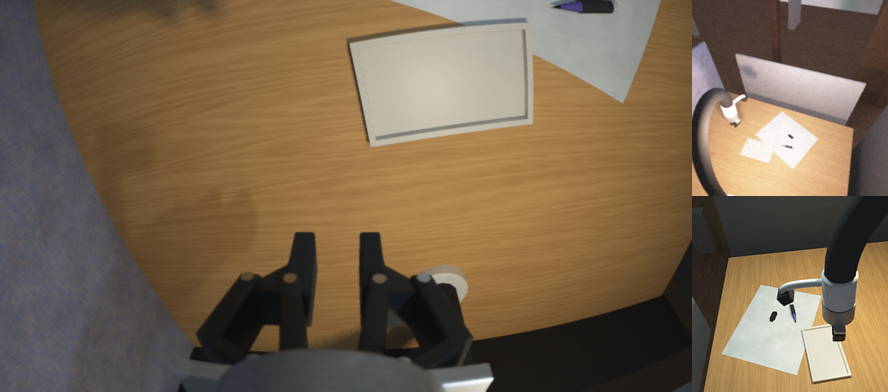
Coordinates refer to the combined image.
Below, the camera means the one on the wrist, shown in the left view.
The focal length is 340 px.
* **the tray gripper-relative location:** 10.8 cm right, then 2.9 cm up, then 24.8 cm forward.
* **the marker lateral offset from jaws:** 27.1 cm right.
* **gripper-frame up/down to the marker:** 14.0 cm up.
